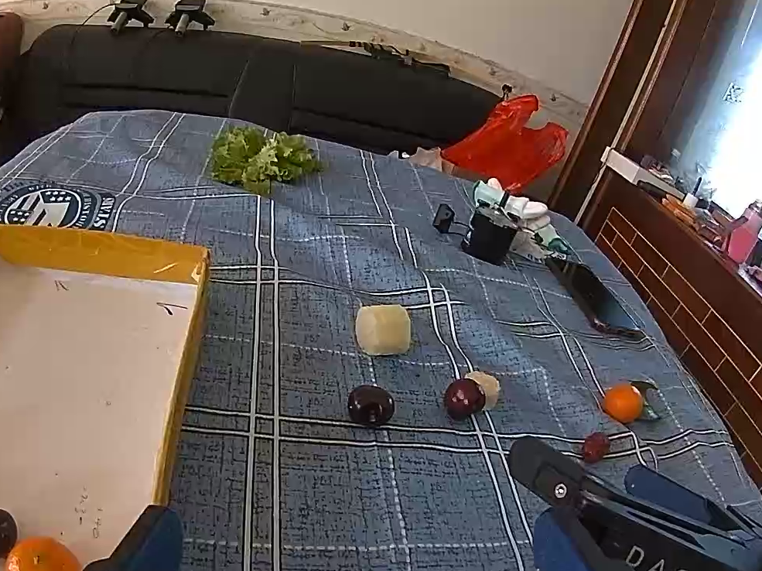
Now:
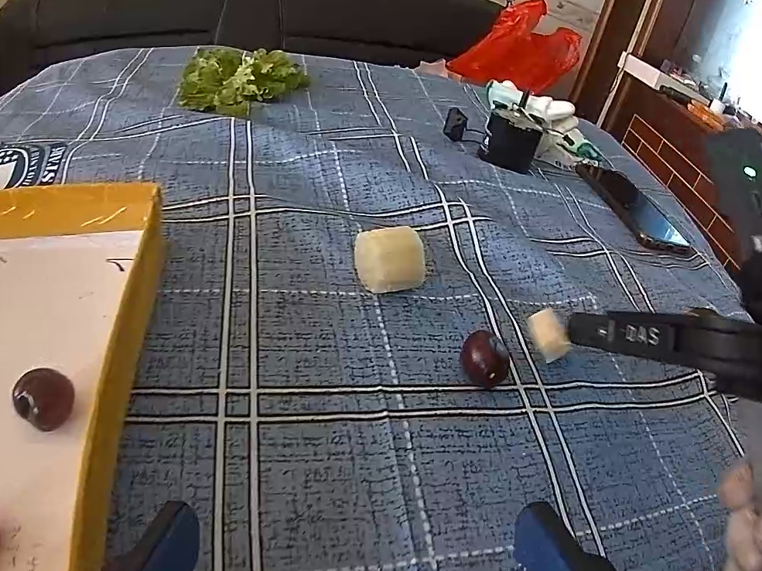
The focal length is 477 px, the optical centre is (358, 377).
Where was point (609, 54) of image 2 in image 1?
[594, 148]
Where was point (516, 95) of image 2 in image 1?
[498, 195]
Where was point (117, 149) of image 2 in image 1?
[159, 209]
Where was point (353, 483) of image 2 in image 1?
[348, 489]
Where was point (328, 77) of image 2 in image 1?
[337, 164]
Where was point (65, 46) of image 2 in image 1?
[93, 89]
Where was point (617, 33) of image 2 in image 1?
[604, 127]
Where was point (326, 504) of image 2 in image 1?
[328, 501]
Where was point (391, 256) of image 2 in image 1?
[384, 327]
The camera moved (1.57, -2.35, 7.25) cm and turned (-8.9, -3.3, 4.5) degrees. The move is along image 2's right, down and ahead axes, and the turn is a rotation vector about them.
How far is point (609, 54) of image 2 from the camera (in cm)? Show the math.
Same point in image 1: (594, 148)
Lens distortion: too large to triangulate
Depth: about 119.0 cm
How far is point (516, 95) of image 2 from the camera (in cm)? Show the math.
Same point in image 1: (498, 195)
Lens distortion: too large to triangulate
Depth: about 41.8 cm
